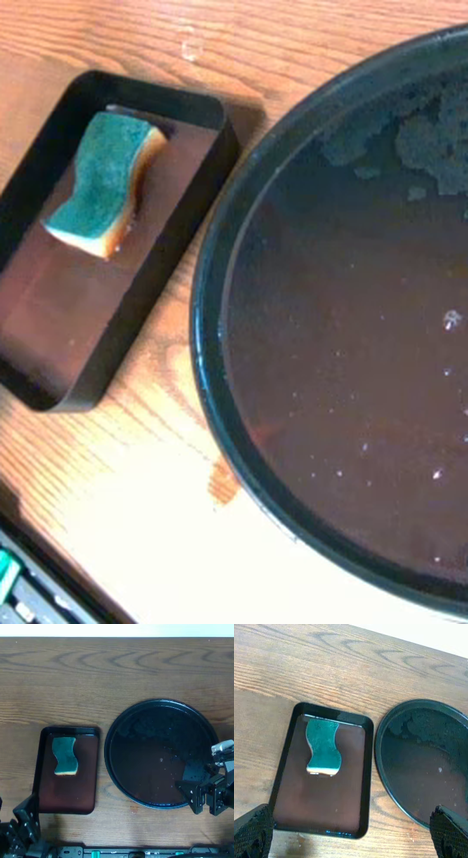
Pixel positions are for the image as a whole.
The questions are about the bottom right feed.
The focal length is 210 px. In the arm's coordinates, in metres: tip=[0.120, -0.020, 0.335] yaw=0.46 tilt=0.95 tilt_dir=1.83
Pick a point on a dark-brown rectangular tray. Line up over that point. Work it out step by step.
Dark-brown rectangular tray: at (325, 799)
Where the gripper would land: (302, 839)
Offset right in the image ≈ 0.037 m
Offset up in the image ≈ 0.075 m
Image right, in the arm's axes = (cos(yaw), sin(yaw)) = (cos(0.46), sin(0.46)) = (0.896, 0.444)
Image up, in the arm's axes = (-sin(yaw), cos(yaw)) = (-0.444, 0.896)
Move = offset right × image right + offset up × image up = 0.037 × (0.896, 0.444) + 0.075 × (-0.444, 0.896) = (0.000, 0.084) m
Goal = tip + move = (0.120, -0.020) + (0.000, 0.084) = (0.120, 0.064) m
Length of the move = √(0.000² + 0.084²) = 0.084 m
Lined up before moving (within 0.02 m)? 0.084 ≥ 0.02, so no
